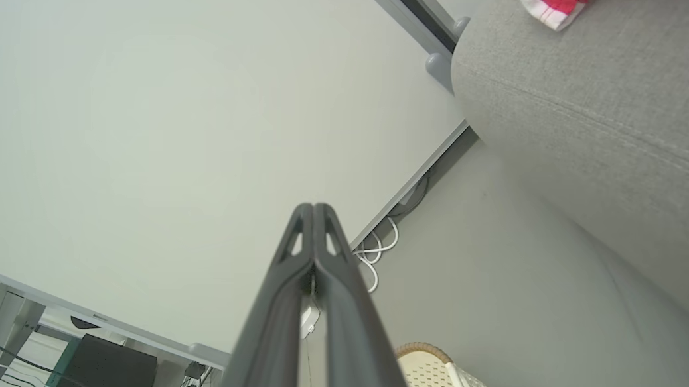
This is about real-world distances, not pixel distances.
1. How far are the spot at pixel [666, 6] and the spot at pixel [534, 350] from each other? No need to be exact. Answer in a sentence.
The spot at pixel [534, 350] lies at a distance from the spot at pixel [666, 6] of about 453 millimeters.
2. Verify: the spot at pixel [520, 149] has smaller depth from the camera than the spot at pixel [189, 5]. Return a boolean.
True
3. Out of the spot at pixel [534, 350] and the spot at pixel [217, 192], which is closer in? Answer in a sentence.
Comparing the spot at pixel [534, 350] with the spot at pixel [217, 192], the nearer to the camera is the spot at pixel [534, 350].
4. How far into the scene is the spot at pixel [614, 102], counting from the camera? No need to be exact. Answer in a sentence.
The depth of the spot at pixel [614, 102] is 209 millimeters.
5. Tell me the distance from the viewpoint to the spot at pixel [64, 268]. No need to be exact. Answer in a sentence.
The estimated depth of the spot at pixel [64, 268] from the camera is 688 millimeters.
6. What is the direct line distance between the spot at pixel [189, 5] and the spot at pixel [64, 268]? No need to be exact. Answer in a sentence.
A straight line from the spot at pixel [189, 5] to the spot at pixel [64, 268] would be 649 millimeters long.
